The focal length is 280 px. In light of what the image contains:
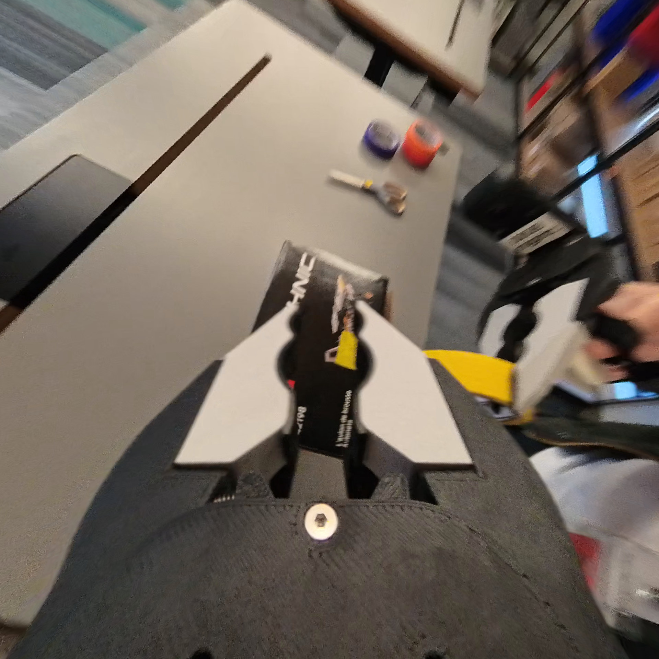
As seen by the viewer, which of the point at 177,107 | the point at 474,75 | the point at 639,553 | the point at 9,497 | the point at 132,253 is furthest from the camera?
the point at 474,75

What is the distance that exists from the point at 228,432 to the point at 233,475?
1.1 cm

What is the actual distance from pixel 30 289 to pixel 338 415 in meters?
0.46

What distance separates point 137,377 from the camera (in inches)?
14.65

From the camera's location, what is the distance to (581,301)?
0.17 m

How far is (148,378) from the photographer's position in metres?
0.38

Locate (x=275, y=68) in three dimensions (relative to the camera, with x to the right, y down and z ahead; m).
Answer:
(-0.136, -0.656, 0.696)

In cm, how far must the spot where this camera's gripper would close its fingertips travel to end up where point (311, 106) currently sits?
76.8

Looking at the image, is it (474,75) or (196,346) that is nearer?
(196,346)

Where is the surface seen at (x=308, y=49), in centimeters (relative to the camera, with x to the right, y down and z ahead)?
(-6.0, -78.0, 77.1)

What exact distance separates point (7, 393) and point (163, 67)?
66.9cm

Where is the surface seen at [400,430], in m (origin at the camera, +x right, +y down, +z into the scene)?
(0.018, 0.026, 0.071)

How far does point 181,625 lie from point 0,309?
0.50 metres

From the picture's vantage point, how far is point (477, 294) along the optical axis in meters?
1.80

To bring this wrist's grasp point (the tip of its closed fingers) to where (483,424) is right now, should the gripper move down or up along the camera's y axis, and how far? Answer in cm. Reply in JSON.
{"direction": "down", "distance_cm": 3.9}

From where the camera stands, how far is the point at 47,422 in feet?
1.07

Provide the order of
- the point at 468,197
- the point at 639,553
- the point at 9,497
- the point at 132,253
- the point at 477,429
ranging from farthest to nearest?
1. the point at 132,253
2. the point at 9,497
3. the point at 639,553
4. the point at 468,197
5. the point at 477,429

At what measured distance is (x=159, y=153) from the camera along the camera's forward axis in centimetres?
50.1

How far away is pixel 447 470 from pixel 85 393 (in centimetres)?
44.1

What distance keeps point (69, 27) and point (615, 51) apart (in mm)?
3650

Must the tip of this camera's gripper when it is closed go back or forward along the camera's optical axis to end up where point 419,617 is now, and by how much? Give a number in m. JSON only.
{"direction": "back", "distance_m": 0.113}

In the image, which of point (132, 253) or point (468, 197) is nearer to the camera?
point (468, 197)

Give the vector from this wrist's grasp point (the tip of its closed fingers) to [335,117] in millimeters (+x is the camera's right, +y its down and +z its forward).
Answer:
(16, -529, 557)

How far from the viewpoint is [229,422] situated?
0.07 metres

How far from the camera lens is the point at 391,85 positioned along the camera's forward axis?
2.29m

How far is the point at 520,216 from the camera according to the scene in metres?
0.23
